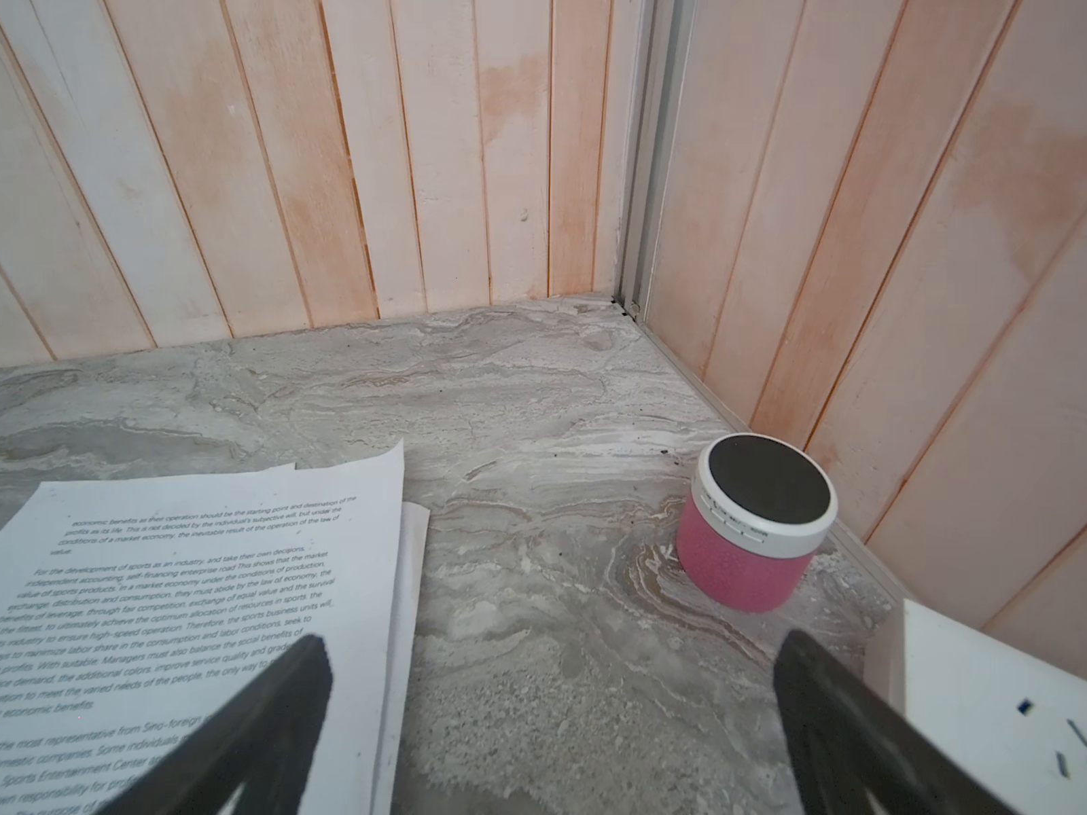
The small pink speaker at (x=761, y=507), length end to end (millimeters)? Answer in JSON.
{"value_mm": 80}
